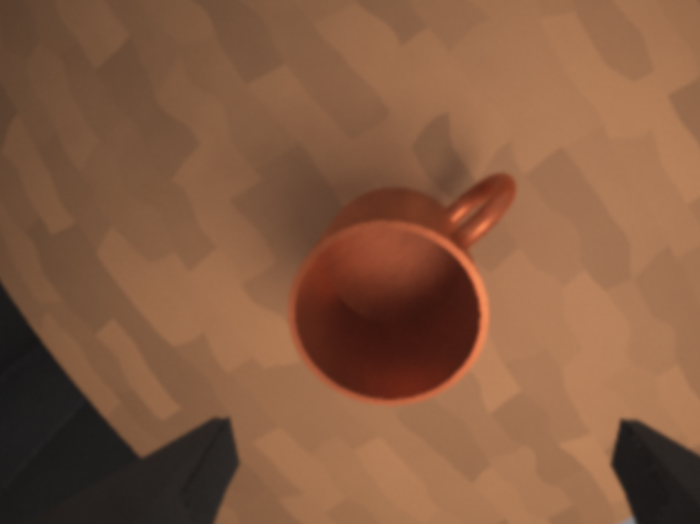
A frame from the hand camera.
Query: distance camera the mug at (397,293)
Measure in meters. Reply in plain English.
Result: In camera coordinates, the mug at (397,293) has a depth of 0.292 m.
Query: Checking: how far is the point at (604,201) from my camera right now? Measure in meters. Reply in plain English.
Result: The distance from the camera to the point at (604,201) is 0.264 m.
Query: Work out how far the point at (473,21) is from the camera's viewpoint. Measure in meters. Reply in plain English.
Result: From where the picture was taken, the point at (473,21) is about 0.246 m away.
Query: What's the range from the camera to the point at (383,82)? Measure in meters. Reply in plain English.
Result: The photo places the point at (383,82) at a depth of 0.262 m.
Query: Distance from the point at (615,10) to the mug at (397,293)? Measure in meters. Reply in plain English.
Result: The 3D distance between the mug at (397,293) and the point at (615,10) comes to 0.209 m.
